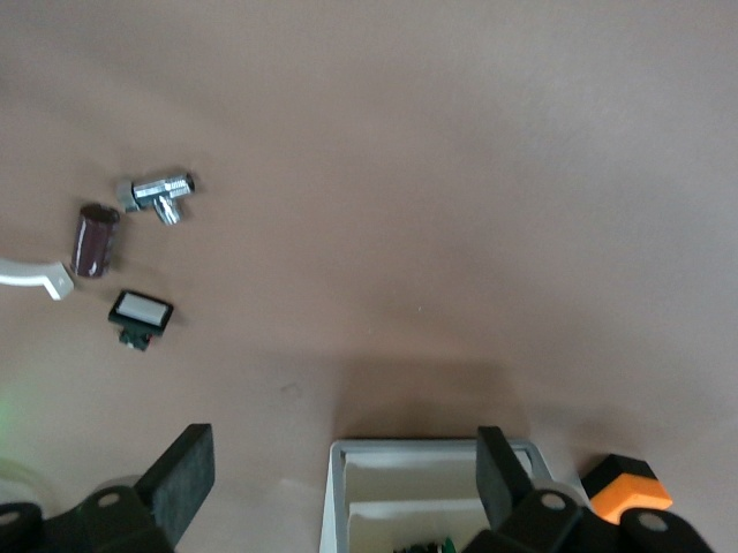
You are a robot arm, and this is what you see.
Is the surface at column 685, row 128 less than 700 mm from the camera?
yes
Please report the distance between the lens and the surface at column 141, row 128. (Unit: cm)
Depth: 34.7 cm.
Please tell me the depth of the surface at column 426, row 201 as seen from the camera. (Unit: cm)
The depth is 40.1 cm.
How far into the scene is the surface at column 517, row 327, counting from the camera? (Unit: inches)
Estimated at 19.5 in.
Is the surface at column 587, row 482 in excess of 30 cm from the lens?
yes
